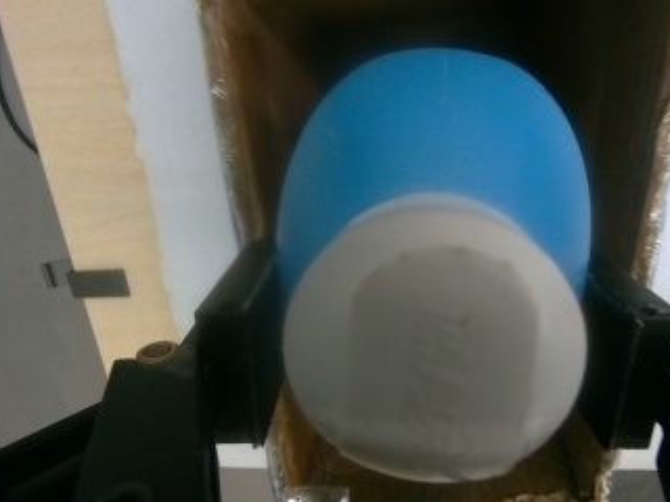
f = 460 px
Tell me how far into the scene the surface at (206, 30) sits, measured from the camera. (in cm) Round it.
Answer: 10cm
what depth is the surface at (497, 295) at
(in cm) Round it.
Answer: 6cm
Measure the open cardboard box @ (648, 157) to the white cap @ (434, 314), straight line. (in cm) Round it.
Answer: 7cm
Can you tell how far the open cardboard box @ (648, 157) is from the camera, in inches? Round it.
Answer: 4in
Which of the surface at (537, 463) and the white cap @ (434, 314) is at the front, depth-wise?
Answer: The white cap @ (434, 314)
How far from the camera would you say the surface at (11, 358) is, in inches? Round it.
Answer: 48in
